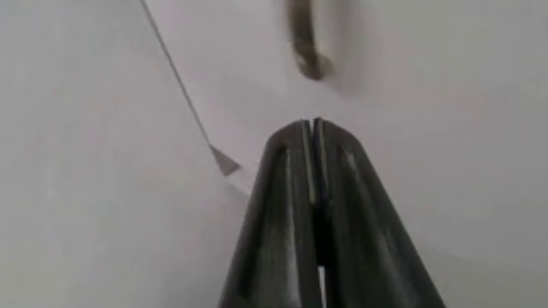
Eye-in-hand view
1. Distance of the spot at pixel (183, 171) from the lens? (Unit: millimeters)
1080 mm
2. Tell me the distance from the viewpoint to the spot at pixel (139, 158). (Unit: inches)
43.7 in
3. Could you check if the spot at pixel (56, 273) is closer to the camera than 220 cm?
yes
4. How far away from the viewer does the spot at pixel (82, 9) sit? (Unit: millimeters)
1297 mm
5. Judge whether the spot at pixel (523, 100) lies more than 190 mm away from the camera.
yes
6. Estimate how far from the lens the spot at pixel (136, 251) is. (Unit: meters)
1.029 m
